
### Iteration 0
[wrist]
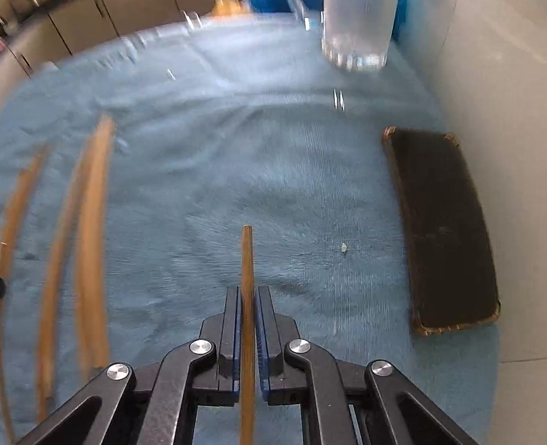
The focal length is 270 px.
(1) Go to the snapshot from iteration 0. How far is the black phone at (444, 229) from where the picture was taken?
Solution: 16.2 cm.
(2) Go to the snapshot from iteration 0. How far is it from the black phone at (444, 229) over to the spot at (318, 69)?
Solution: 19.7 cm.

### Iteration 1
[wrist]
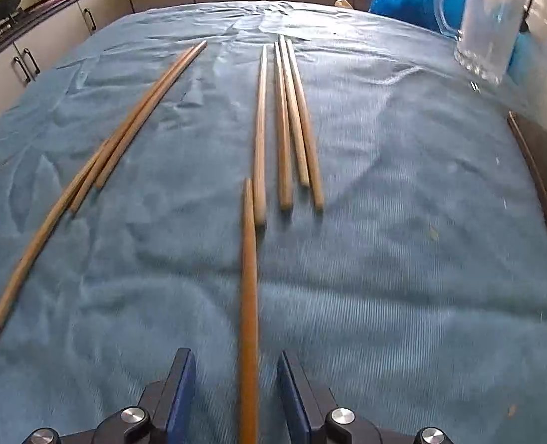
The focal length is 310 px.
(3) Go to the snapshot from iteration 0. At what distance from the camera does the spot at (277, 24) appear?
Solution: 29.8 cm.
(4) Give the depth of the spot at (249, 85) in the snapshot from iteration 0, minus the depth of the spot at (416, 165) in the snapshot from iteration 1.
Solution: 3.8 cm.
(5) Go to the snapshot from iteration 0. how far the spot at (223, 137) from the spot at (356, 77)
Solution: 15.9 cm.
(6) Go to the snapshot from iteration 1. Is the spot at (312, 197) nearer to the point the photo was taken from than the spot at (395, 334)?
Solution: No.
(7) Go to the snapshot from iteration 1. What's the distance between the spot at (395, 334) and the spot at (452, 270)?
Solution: 5.4 cm.
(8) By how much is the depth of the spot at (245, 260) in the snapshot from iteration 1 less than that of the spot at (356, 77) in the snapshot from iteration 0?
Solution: 9.2 cm.
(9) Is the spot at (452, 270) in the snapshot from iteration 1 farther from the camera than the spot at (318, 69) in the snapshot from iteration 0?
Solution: No.
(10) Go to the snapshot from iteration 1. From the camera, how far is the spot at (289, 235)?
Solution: 16.1 cm.
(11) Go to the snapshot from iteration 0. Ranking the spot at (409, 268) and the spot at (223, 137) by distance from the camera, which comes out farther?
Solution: The spot at (223, 137).
